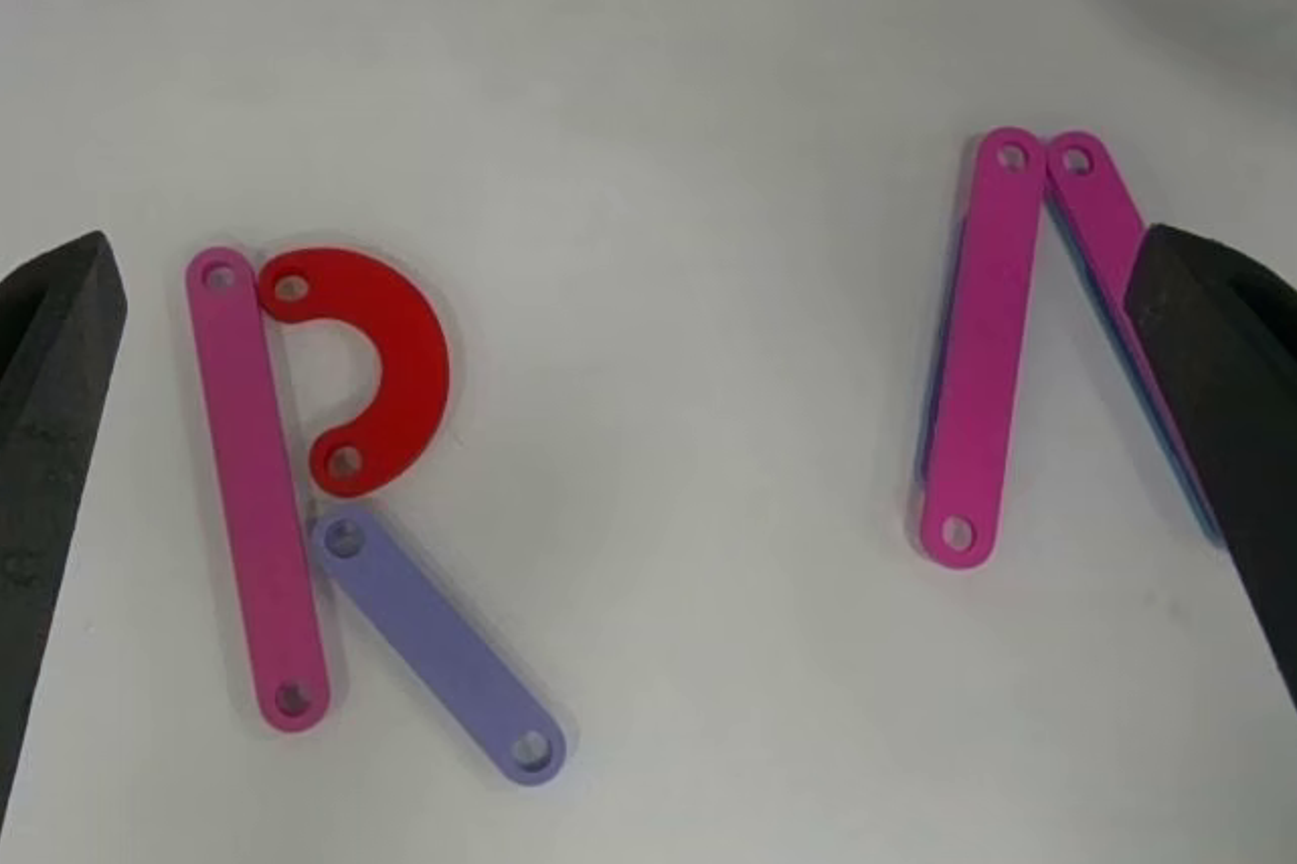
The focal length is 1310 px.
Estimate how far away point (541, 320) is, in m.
0.369
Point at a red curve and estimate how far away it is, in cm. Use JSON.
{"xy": [389, 359], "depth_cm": 35.9}
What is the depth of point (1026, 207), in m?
0.380
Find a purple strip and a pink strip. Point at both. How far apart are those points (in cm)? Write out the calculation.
Purple strip: pixel (442, 646), depth ≈ 33.3 cm
Pink strip: pixel (255, 490), depth ≈ 34.0 cm
Offset in the image plane ≈ 6.2 cm
Depth offset = 34.0 - 33.3 = 0.7 cm
Distance = √(offset in the image plane² + depth offset²) = √(6.2² + 0.7²) = 6.2 cm
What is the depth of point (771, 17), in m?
0.409
